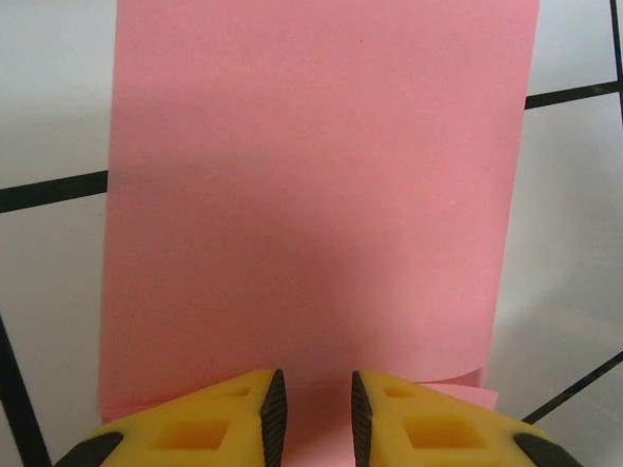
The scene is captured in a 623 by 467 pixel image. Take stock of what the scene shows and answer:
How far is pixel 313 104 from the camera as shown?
97mm

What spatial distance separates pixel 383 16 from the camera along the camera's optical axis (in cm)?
10.5

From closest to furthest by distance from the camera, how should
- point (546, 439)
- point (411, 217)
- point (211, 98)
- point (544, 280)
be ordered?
1. point (546, 439)
2. point (211, 98)
3. point (411, 217)
4. point (544, 280)

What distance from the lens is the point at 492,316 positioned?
126mm

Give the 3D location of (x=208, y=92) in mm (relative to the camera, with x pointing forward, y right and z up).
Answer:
(86, -21, 29)

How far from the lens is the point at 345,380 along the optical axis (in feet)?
0.34

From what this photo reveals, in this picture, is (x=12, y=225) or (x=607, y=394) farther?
(x=607, y=394)

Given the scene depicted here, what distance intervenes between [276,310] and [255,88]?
49 mm

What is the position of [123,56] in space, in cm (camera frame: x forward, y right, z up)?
(7.9, -3.6, 3.4)

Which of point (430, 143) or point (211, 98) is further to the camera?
point (430, 143)

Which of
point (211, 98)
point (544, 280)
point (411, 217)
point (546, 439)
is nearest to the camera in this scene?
point (546, 439)

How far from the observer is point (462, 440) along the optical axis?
0.07 m

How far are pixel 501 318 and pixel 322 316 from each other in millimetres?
63

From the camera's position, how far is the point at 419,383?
4.52 inches

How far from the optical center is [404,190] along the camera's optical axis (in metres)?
0.11

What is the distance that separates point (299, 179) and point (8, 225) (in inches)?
2.23

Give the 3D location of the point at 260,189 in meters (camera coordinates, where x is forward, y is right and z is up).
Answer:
(0.092, -0.011, 0.010)

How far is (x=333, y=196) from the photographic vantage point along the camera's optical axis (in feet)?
0.33

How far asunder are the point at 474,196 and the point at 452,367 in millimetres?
50

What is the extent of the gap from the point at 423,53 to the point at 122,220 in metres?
0.09

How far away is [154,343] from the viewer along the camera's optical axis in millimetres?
83

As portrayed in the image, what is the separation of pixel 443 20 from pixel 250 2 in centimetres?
5.5
